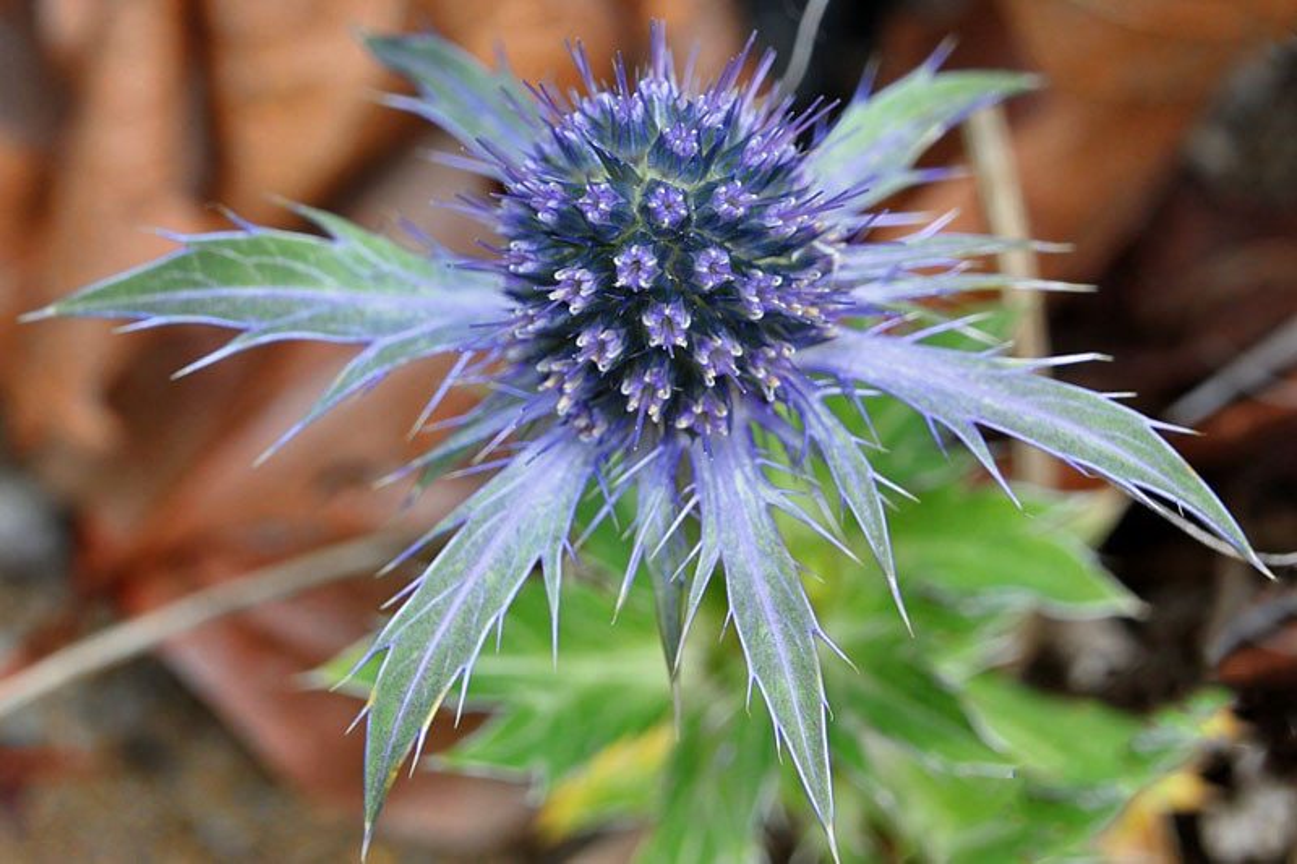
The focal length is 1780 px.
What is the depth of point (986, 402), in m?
0.108
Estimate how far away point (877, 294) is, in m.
0.119
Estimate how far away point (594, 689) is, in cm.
14.4
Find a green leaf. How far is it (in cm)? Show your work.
Position in the image: (305, 299)
Opposite edges: (33, 315), (503, 308)
Size in the image = √((503 − 33)² + (315 − 308)²) = 470 px
Real size ≈ 3.0 cm
Distance from the camera = focal length × real size / size in the image = 1780 × 3.0 / 470 = 11.4 cm
